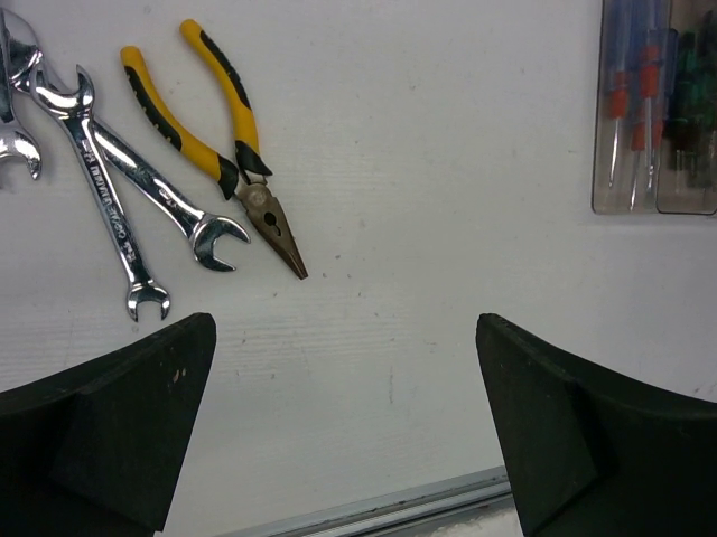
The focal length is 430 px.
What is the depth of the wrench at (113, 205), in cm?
23.2
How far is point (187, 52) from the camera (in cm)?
25.4
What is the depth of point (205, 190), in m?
0.263
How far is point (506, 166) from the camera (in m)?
0.341
